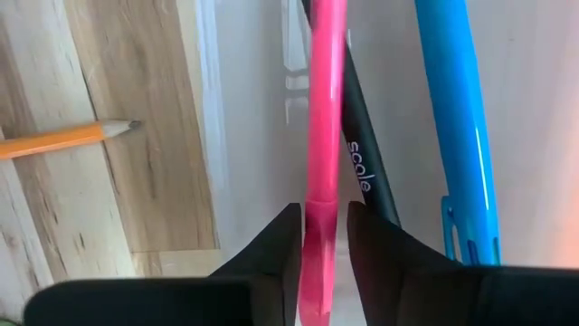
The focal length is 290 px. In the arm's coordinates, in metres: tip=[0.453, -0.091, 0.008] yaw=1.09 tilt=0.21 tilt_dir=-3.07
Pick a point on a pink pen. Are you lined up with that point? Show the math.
Pink pen: at (327, 108)
Going straight down, the gripper lands at: (323, 213)
Gap right in the image: about 0.000 m
Gap up in the image: about 0.038 m
Image right, in the arm's axes = (cos(yaw), sin(yaw)) = (cos(1.09), sin(1.09)) = (0.462, 0.887)
Image up, in the arm's axes = (-sin(yaw), cos(yaw)) = (-0.887, 0.462)
Move = gap right * image right + gap up * image up = 0.000 * (0.462, 0.887) + 0.038 * (-0.887, 0.462) = (-0.034, 0.018) m
New position = tip + move = (0.453, -0.091) + (-0.034, 0.018) = (0.419, -0.073) m
Length of the move = sqrt((-0.034)^2 + 0.018^2) = 0.038 m
Lined up (within 0.02 m)? 0.038 >= 0.02, so no
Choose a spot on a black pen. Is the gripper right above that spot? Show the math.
Black pen: at (363, 172)
Going straight down, the gripper lands at: (323, 213)
Gap right in the image: about 0.012 m
Gap up in the image: about 0.018 m
Image right, in the arm's axes = (cos(yaw), sin(yaw)) = (cos(1.09), sin(1.09)) = (0.462, 0.887)
Image up, in the arm's axes = (-sin(yaw), cos(yaw)) = (-0.887, 0.462)
Move = gap right * image right + gap up * image up = 0.012 * (0.462, 0.887) + 0.018 * (-0.887, 0.462) = (-0.010, 0.019) m
New position = tip + move = (0.453, -0.091) + (-0.010, 0.019) = (0.443, -0.072) m
Length of the move = sqrt((-0.010)^2 + 0.019^2) = 0.021 m
Lined up (within 0.02 m)? 0.021 >= 0.02, so no
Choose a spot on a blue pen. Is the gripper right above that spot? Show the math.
Blue pen: at (452, 108)
Going straight down, the gripper lands at: (323, 213)
Gap right in the image: about 0.037 m
Gap up in the image: about 0.039 m
Image right, in the arm's axes = (cos(yaw), sin(yaw)) = (cos(1.09), sin(1.09)) = (0.462, 0.887)
Image up, in the arm's axes = (-sin(yaw), cos(yaw)) = (-0.887, 0.462)
Move = gap right * image right + gap up * image up = 0.037 * (0.462, 0.887) + 0.039 * (-0.887, 0.462) = (-0.017, 0.051) m
New position = tip + move = (0.453, -0.091) + (-0.017, 0.051) = (0.436, -0.040) m
Length of the move = sqrt((-0.017)^2 + 0.051^2) = 0.054 m
Lined up (within 0.02 m)? 0.054 >= 0.02, so no
